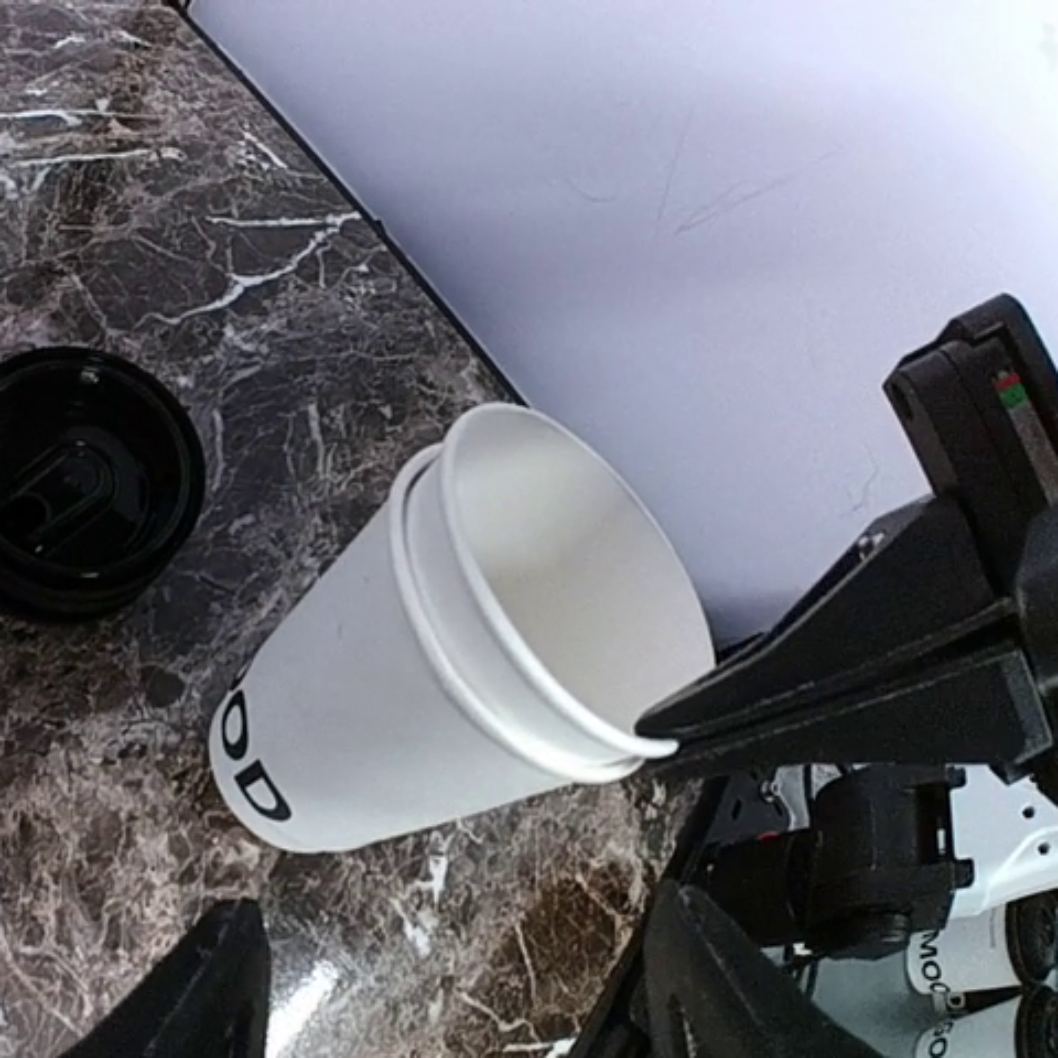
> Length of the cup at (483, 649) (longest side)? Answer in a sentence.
It's about 12.7 centimetres long.
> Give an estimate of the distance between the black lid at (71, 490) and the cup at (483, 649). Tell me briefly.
Straight line: 17.0 centimetres.
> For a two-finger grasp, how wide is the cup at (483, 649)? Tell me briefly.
Somewhere near 7.6 centimetres.
